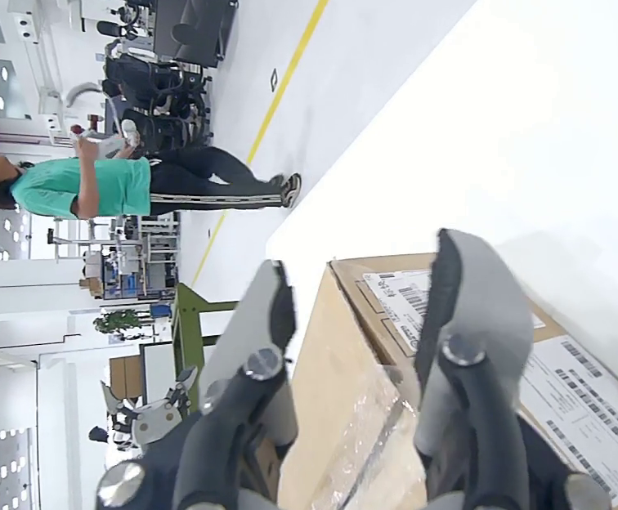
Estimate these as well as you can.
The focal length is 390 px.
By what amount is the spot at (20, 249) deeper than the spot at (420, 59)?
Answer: ~5.30 m
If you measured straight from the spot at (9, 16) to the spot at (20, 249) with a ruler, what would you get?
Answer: ~3.36 m
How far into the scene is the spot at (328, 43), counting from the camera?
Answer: ~1.94 m
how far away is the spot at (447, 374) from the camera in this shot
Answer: ~0.08 m
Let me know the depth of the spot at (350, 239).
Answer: ~0.58 m
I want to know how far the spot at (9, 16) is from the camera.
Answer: ~5.48 m
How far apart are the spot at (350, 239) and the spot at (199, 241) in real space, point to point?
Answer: ~4.93 m
